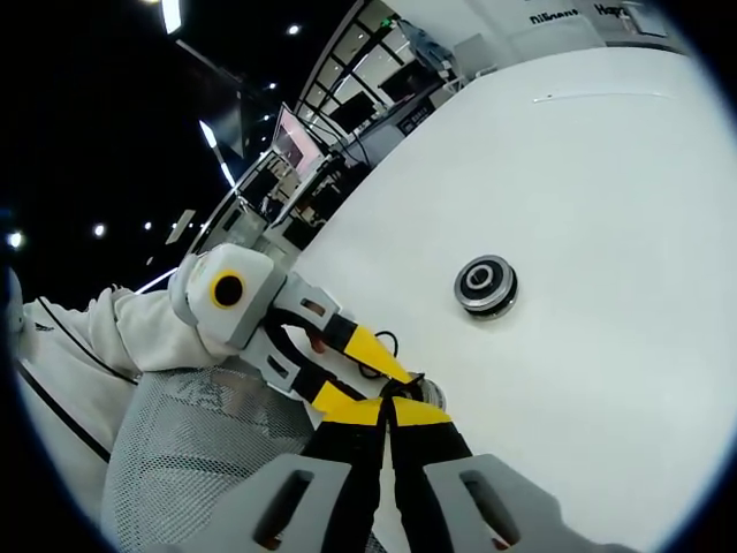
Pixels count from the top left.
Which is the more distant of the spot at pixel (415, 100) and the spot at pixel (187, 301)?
The spot at pixel (415, 100).
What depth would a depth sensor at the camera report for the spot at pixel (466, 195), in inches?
9.9 inches.
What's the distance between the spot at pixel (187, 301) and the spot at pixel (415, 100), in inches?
92.6 inches.
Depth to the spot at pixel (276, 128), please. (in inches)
27.7 inches.
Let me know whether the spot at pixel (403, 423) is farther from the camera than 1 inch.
Yes.
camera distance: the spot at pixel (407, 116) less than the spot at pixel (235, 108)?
No.
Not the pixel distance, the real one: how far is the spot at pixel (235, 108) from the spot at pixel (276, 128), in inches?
10.5 inches.
